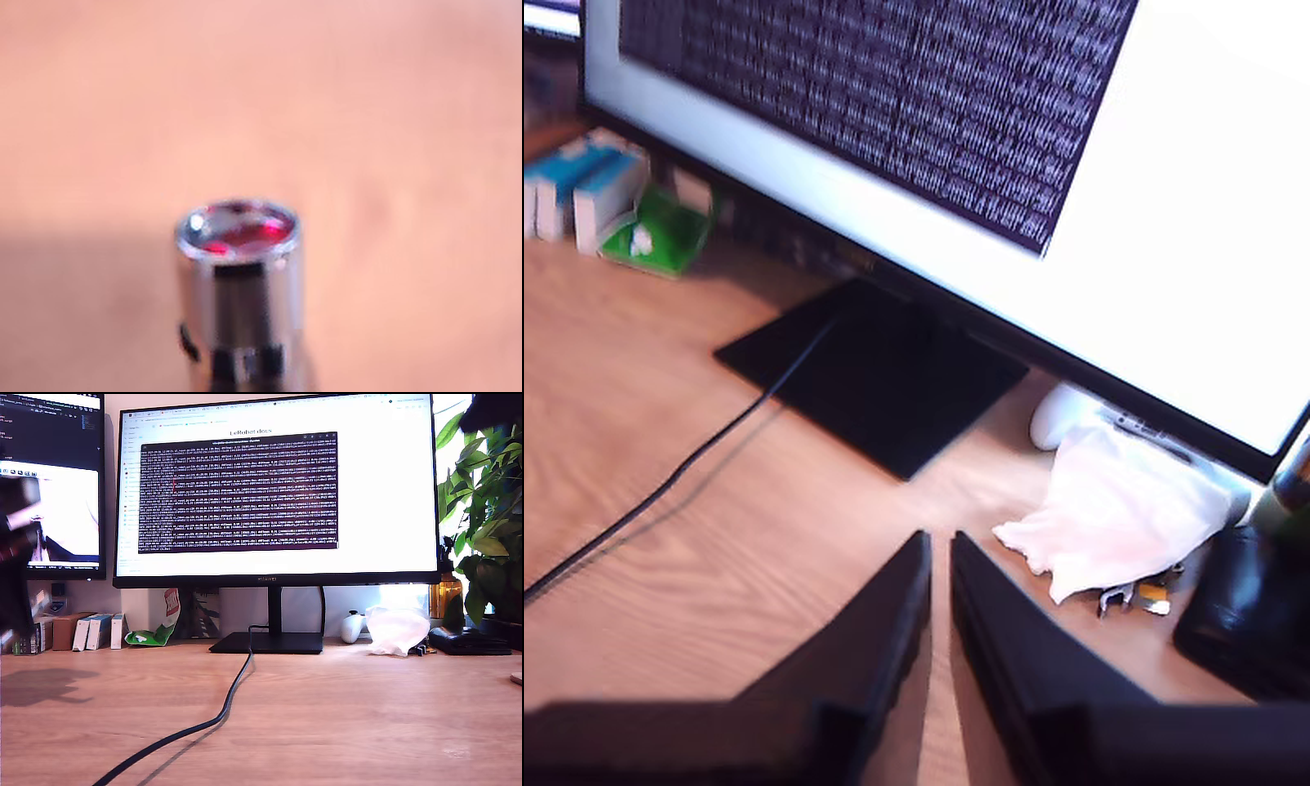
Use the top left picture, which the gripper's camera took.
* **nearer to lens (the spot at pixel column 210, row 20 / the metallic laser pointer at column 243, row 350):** metallic laser pointer at column 243, row 350
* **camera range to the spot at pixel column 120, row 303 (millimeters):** 198
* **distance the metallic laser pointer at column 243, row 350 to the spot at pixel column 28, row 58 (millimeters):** 138
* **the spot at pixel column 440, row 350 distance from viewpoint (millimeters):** 211
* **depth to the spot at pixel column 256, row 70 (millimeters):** 220
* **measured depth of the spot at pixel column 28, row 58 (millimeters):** 210
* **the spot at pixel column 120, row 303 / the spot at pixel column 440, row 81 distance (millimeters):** 112
